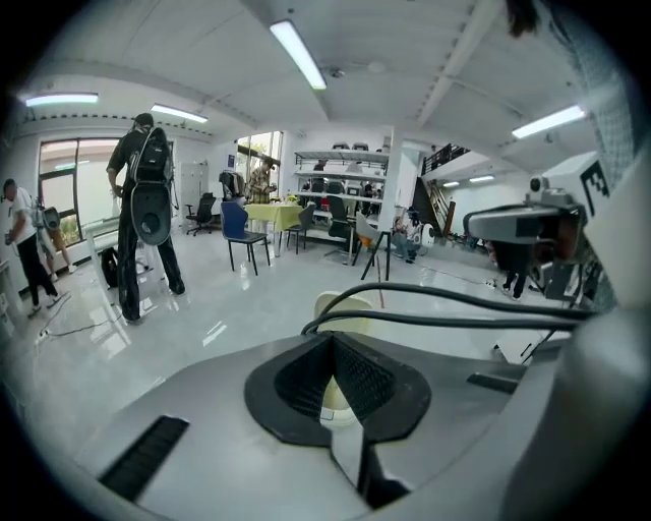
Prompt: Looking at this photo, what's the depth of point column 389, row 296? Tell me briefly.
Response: The distance from the camera to point column 389, row 296 is 159 centimetres.

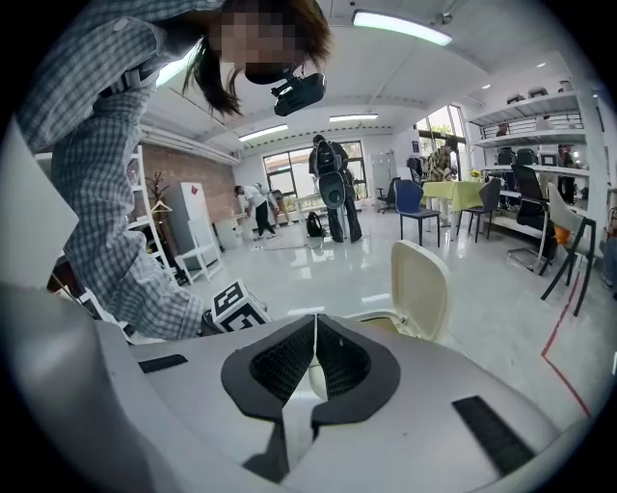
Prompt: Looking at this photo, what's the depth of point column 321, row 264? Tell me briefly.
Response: The distance from the camera to point column 321, row 264 is 168 centimetres.

